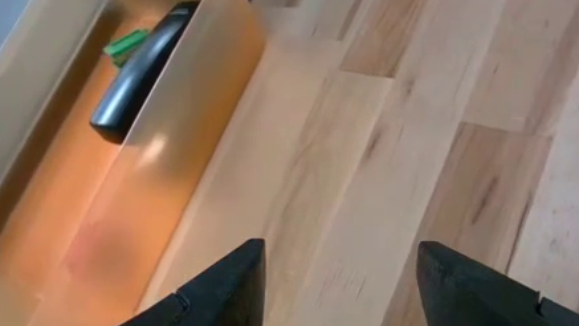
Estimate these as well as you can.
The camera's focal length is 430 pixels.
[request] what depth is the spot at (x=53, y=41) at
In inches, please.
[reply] 14.5
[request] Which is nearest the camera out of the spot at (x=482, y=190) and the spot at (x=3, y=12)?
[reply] spot at (x=482, y=190)
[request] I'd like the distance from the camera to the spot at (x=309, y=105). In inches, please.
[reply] 10.7
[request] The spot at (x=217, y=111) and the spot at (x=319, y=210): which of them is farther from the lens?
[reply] spot at (x=217, y=111)
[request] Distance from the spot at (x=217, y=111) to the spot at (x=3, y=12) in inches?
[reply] 112.8
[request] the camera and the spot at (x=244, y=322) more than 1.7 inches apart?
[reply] Yes
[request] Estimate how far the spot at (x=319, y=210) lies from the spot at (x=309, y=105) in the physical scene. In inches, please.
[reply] 2.8
